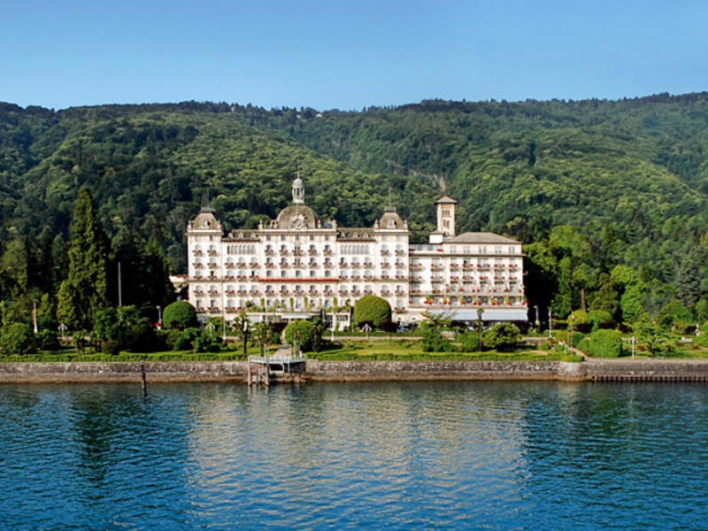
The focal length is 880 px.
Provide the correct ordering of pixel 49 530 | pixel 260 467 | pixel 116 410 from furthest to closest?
pixel 116 410, pixel 260 467, pixel 49 530

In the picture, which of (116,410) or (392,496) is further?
(116,410)

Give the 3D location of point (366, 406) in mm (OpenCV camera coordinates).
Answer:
(1091, 12037, 75258)

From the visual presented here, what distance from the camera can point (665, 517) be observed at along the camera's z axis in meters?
48.0

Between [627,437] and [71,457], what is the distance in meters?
39.5

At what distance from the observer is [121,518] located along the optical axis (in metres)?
48.2

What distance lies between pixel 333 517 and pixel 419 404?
29.2 m

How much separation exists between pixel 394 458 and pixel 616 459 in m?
14.8

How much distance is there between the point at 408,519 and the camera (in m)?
47.8

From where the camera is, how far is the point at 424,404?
76480 mm

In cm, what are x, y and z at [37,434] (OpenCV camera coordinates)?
(-2355, 1256, 6558)

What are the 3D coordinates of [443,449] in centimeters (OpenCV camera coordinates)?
(624, 1276, 6139)

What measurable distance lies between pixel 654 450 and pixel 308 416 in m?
26.5

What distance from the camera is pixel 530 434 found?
213 ft

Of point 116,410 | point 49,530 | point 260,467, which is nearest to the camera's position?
point 49,530

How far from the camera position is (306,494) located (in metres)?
51.5

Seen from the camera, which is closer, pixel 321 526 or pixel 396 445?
pixel 321 526

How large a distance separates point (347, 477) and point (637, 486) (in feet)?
57.6

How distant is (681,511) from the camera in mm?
48939

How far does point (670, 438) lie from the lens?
63973 mm

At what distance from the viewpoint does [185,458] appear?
59076 mm

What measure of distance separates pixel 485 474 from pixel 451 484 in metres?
3.14

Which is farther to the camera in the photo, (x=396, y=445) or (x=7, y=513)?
(x=396, y=445)
